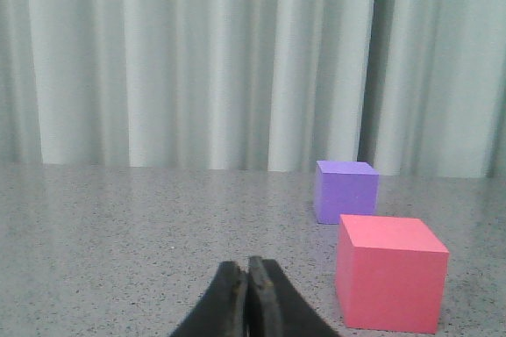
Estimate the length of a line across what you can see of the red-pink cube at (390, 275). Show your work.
True span ≈ 8.1 cm
Edges: (387, 329), (395, 218)
Span in pixels = √((395 - 387)² + (329 - 218)²) = 111 px
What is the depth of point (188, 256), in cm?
39.6
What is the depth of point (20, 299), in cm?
31.9
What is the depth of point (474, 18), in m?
0.654
